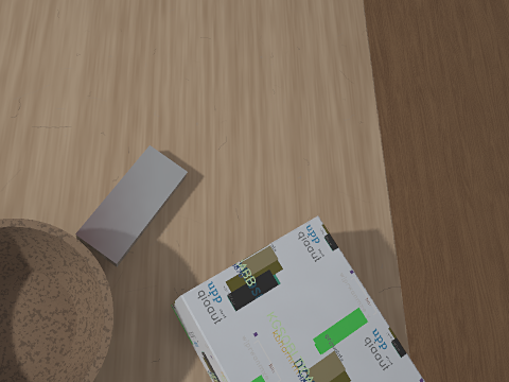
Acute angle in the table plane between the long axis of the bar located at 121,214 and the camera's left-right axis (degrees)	58°
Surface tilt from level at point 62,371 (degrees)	54°
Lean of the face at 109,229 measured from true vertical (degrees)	90°
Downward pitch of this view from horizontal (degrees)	65°
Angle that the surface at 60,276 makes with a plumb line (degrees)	38°
